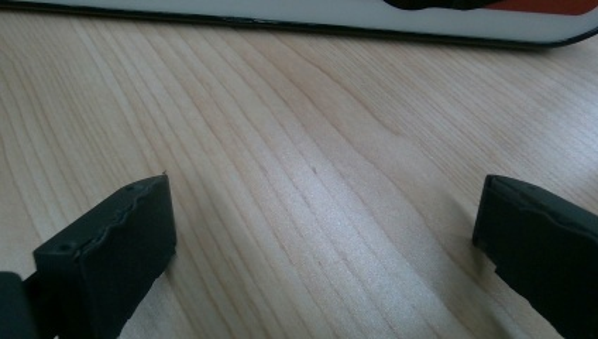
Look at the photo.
[request] distance camera the point at <161, 146>
I need it in mm.
[reply] Estimated at 111 millimeters.
[request] How far is the point at <35, 71> away from the point at <205, 167>, in mm?
[reply] Roughly 89 millimeters.
[request] In the actual world, the point at <161, 146> is how far from the point at <191, 284>, in mm?
[reply] I'd say 50 millimeters.
